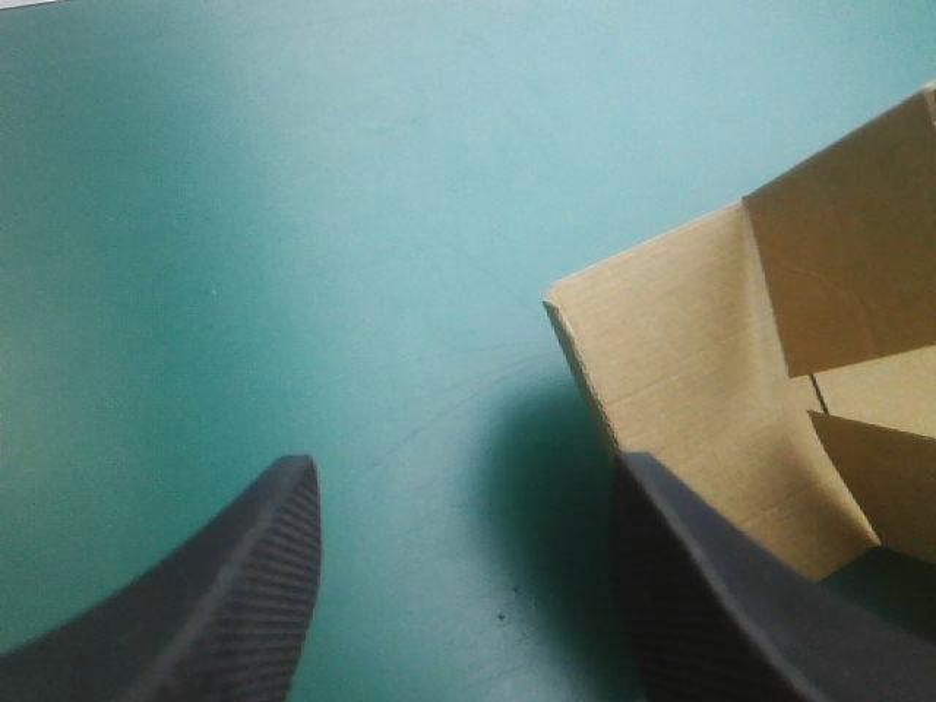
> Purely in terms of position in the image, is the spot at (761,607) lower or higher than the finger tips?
Lower.
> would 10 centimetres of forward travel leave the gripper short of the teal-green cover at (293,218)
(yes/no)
Yes.
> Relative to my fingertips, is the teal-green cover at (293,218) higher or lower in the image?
Higher.
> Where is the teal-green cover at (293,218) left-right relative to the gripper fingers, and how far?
Left 3.7 inches.
